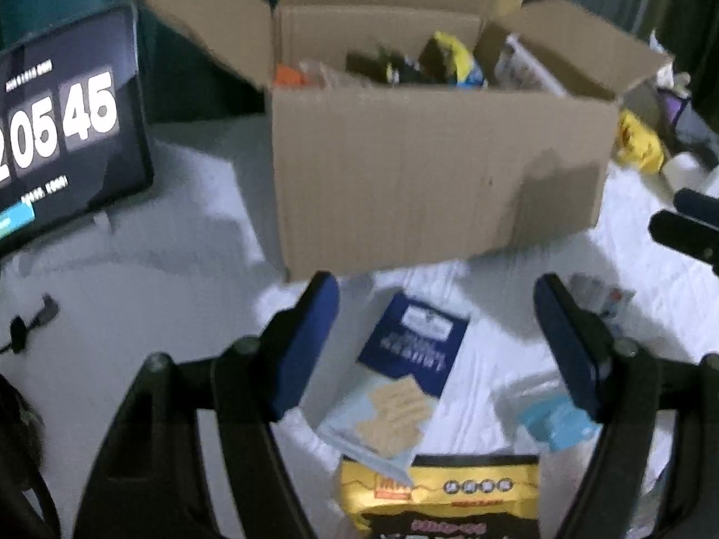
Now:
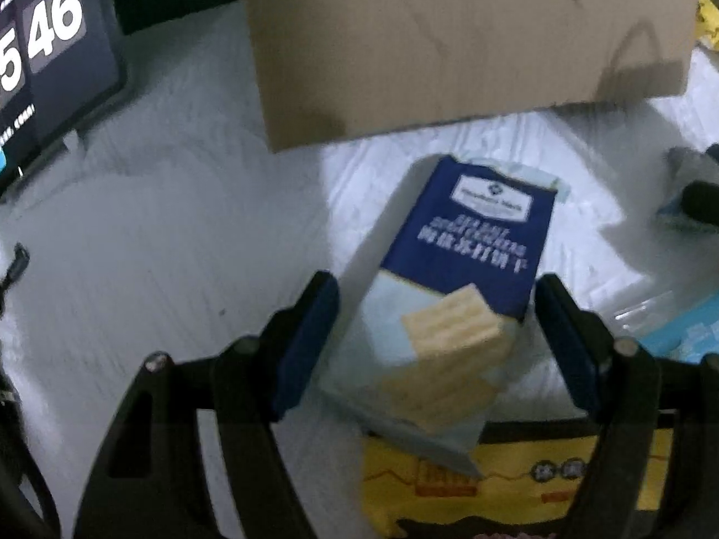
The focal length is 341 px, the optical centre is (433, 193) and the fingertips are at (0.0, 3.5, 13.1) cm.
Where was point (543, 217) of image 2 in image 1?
[458, 337]
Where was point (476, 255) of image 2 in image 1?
[414, 358]
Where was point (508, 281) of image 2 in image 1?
[432, 375]
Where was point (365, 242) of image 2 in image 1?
[344, 345]
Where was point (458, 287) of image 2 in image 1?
[402, 375]
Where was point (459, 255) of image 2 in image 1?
[404, 358]
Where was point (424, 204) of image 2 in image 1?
[383, 324]
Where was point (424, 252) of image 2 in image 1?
[383, 353]
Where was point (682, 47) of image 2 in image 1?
[589, 197]
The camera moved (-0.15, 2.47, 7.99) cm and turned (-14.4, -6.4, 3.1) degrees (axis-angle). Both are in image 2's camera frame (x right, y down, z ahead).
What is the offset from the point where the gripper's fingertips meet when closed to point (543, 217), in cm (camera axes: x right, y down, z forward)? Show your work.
In image 1: (458, 337)
Lens distortion: small
With the camera's turn undone = (458, 337) rotated by (14.4, 6.4, -3.1) degrees = (499, 243)
Disparity in x = 499 − 543 = -44 px
Pixels from centre = 499 − 433 = 66 px
Depth = (focal length × move right − pixels from centre × move ahead) ÷ disparity = (341 × (-0.15) − 66 × 7.99) ÷ (-44) = (-51.15 − 527.34) ÷ (-44) = -578.49 ÷ (-44) = 13.1 cm
Right of the camera ≈ 4.4 cm
Down from the camera ≈ 1.0 cm
From the fingertips = (right, down, depth) − fingertips = (4.4, 1.0, 13.1) − (0.0, 3.5, 13.1) = (4.4, -2.5, 0.0) cm
Is that point where the fingertips would close? no
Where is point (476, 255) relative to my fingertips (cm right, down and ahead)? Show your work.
In image 1: (414, 358)
Lens distortion: too large to triangulate
Estimated depth ≈ 11.5 cm
Right of the camera = (x − centre x) × depth ÷ focal length = (476 − 433) × 11.5 ÷ 341 = 1.5 cm
Down from the camera = (y − centre y) × depth ÷ focal length = (255 − 193) × 11.5 ÷ 341 = 2.1 cm
From the fingertips = (right, down, depth) − fingertips = (1.5, 2.1, 11.5) − (0.0, 3.5, 13.1) = (1.5, -1.4, -1.6) cm
Is that point where the fingertips would close? maybe
